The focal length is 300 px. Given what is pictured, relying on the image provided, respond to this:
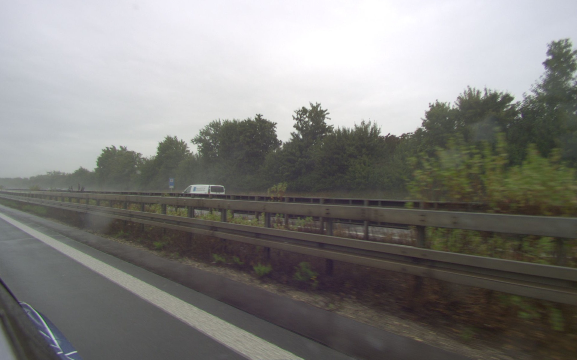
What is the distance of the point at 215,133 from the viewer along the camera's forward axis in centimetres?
4889

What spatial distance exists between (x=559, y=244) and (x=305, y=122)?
38177 mm

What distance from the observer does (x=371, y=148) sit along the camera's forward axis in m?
31.7

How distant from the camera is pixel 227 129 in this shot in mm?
45925

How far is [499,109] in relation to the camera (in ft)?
81.7

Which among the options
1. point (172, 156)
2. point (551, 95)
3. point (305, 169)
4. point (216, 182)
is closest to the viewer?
point (551, 95)

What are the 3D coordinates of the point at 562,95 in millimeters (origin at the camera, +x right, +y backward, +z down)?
(20971, -22614, -6138)

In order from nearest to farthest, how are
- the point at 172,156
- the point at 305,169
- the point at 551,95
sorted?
1. the point at 551,95
2. the point at 305,169
3. the point at 172,156

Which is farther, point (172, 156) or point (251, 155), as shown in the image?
point (172, 156)

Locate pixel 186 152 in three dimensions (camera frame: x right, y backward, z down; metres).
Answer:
(-19.86, -60.95, -5.19)

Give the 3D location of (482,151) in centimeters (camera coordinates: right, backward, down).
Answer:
(1564, -2368, -213)

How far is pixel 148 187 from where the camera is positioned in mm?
63631

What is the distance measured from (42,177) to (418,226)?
4289 mm

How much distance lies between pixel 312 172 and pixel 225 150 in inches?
632

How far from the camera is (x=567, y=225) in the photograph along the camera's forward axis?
107 inches

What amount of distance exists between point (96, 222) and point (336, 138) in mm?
26433

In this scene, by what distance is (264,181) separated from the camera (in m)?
40.1

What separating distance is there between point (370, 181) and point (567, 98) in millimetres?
15524

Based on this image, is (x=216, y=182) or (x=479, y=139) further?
(x=216, y=182)

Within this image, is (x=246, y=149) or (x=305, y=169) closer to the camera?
(x=305, y=169)

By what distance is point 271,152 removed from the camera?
143ft

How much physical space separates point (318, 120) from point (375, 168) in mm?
11240

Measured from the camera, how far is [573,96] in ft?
73.2
